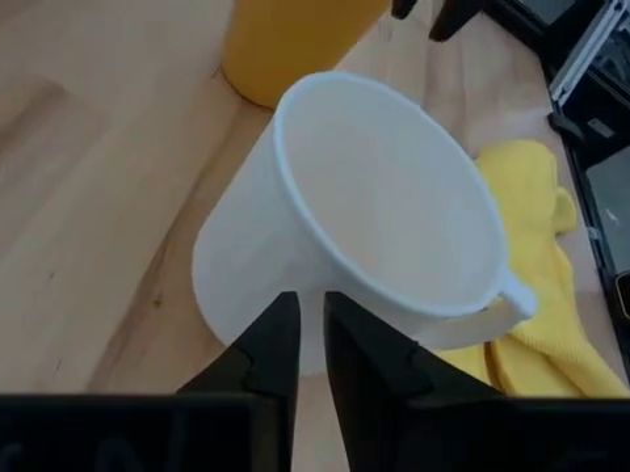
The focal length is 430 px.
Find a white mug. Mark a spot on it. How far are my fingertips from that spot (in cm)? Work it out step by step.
Where the fingertips would meet: at (315, 314), depth ≈ 11.0 cm
White mug: at (356, 215), depth ≈ 17.4 cm
Forward = object depth − fingertip depth = 17.4 − 11.0 = 6.4 cm
Right of the fingertips ≈ 2.3 cm
Down from the fingertips ≈ -2.9 cm
Total distance = √(forward² + right² + down²) = √(6.4² + 2.3² + (-2.9)²) = 7.4 cm
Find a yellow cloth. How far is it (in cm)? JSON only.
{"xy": [542, 361], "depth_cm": 24.5}
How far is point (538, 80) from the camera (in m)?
0.537
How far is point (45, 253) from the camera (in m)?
0.159
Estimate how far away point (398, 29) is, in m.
0.411
